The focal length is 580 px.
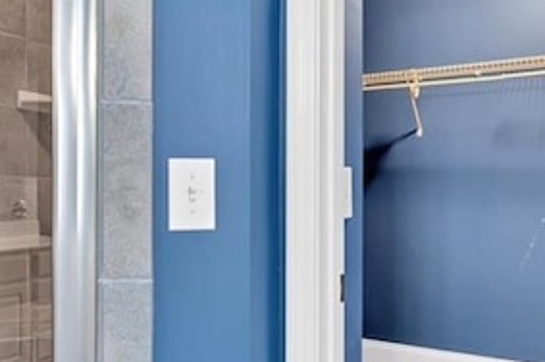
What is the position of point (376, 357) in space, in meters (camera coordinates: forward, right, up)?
(3.37, 0.61, -1.04)

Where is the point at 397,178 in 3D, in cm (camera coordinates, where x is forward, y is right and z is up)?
(335, 72, 1)

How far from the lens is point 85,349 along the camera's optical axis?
0.93 m

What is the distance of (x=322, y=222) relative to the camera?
102cm

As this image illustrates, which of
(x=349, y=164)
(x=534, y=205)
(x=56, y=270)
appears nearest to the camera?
(x=56, y=270)

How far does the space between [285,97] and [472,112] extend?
238 cm

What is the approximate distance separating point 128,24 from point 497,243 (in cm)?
264

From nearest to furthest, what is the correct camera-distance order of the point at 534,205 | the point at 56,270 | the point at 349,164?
the point at 56,270 → the point at 349,164 → the point at 534,205

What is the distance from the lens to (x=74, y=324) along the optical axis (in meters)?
0.93

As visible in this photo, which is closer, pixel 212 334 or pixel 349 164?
pixel 212 334

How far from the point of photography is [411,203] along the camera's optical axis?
10.9ft

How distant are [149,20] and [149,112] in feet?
0.50

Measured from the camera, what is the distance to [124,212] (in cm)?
94

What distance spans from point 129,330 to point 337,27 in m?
0.64

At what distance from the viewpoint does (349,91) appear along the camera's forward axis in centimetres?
159

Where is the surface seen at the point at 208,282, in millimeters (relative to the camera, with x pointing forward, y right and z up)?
(961, -107, -171)

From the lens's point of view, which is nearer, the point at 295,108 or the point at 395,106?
the point at 295,108

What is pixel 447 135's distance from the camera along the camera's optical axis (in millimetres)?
3208

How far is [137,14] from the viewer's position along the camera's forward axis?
0.95 metres

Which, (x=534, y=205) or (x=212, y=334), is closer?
(x=212, y=334)

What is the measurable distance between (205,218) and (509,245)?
2.51 m

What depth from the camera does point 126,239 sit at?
939 mm

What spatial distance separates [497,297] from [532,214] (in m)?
0.48
